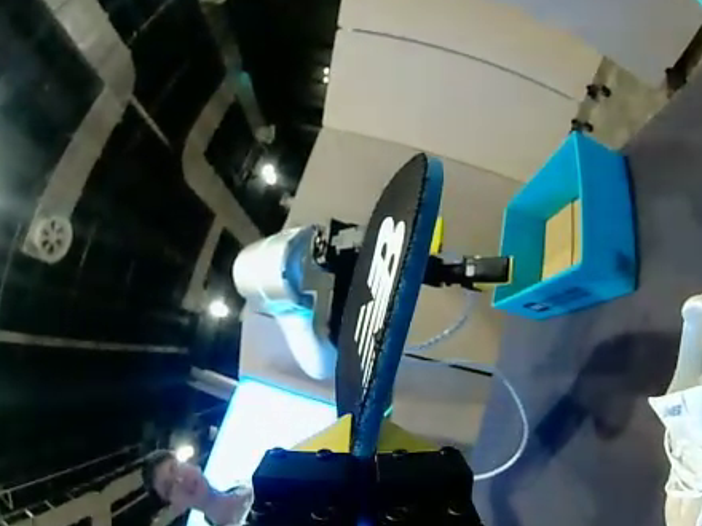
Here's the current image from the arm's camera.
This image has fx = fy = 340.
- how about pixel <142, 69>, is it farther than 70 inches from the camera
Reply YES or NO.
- YES
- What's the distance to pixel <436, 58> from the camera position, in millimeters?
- About 1888 millimeters from the camera.
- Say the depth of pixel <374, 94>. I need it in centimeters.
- It's roughly 217.6 centimeters from the lens.
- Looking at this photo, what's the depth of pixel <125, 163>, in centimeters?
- About 337.1 centimeters.
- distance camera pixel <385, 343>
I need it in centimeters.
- 8.8 centimeters.
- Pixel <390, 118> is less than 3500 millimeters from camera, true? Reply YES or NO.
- YES
